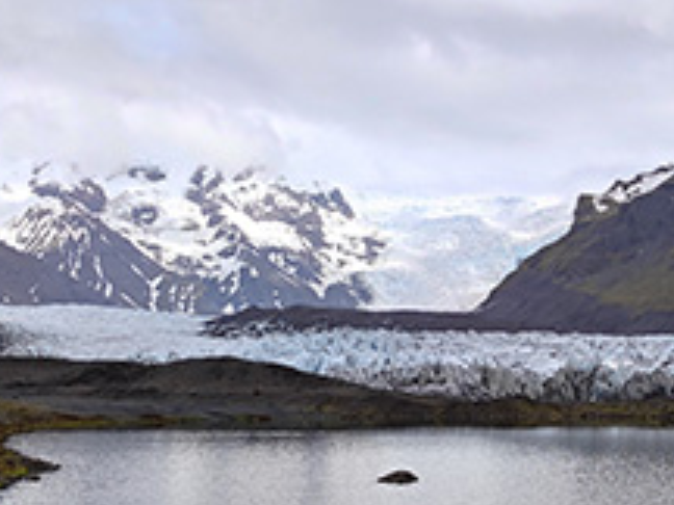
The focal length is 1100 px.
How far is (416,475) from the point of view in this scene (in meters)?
78.3

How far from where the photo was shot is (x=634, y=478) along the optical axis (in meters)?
73.7

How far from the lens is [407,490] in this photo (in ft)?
225

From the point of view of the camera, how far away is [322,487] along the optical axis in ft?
231

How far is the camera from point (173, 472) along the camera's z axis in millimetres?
79918
